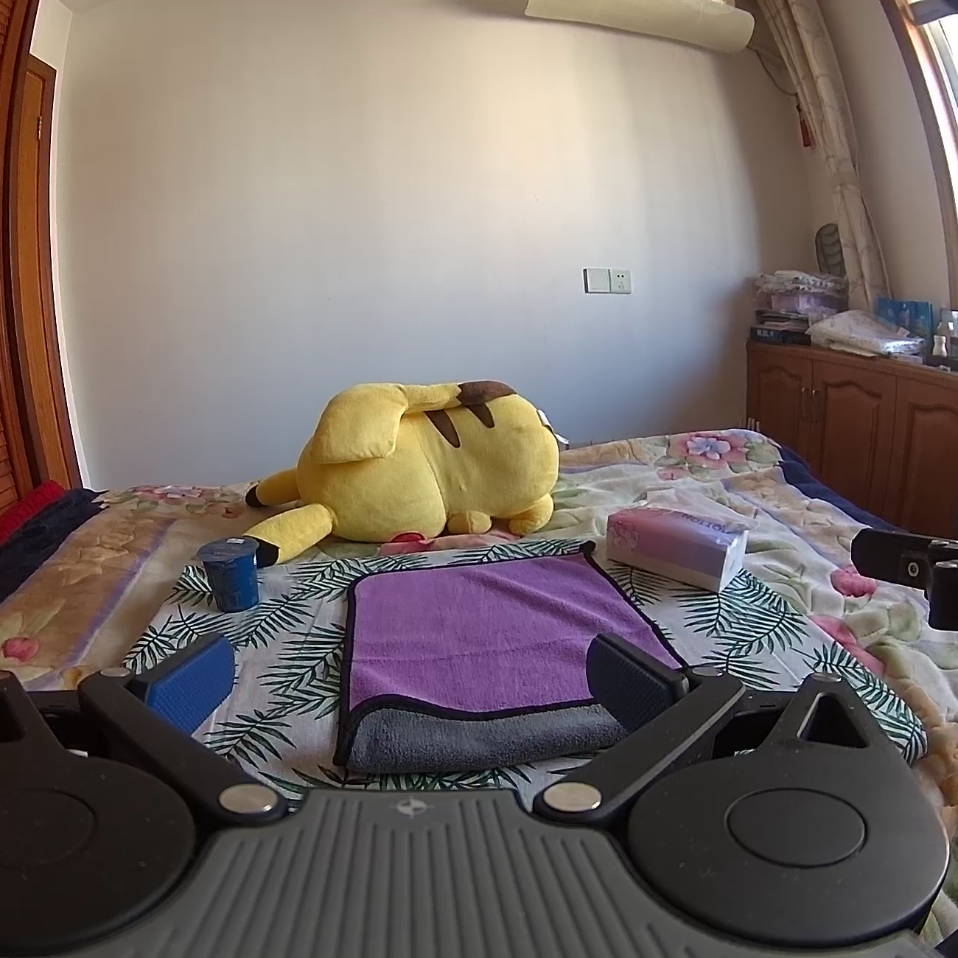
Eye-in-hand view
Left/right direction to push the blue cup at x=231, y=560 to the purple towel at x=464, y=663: right.
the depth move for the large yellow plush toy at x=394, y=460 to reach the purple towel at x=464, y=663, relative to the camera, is closer
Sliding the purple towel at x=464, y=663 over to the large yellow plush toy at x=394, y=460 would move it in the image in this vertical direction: up.
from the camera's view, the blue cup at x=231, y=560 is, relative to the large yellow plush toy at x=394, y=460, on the left.
